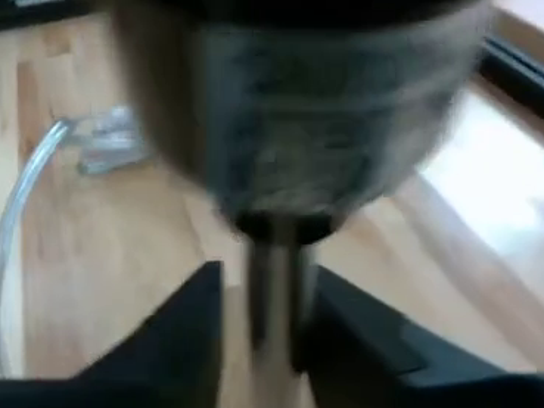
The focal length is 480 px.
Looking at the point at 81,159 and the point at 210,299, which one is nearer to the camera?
the point at 210,299

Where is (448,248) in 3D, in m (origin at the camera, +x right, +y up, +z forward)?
(0.087, -0.022, 0.249)

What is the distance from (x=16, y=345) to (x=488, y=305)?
210 mm

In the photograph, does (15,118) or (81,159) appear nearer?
(81,159)

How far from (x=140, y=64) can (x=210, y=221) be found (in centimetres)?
19.9

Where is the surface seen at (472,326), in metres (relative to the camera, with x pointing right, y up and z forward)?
(0.086, -0.053, 0.218)

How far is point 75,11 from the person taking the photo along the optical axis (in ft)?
1.398

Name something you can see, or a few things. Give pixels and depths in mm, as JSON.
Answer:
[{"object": "stem", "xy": [272, 292], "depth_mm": 85}]

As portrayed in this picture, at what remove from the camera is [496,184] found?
11.13 inches

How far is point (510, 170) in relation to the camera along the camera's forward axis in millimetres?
291

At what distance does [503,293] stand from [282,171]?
20.0 cm

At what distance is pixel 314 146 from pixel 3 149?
29.5cm

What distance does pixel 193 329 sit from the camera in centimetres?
7.3

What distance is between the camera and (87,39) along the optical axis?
1.314ft

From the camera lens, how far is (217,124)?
61mm

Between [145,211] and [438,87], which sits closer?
[438,87]

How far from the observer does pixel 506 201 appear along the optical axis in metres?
0.273

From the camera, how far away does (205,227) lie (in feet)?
0.832
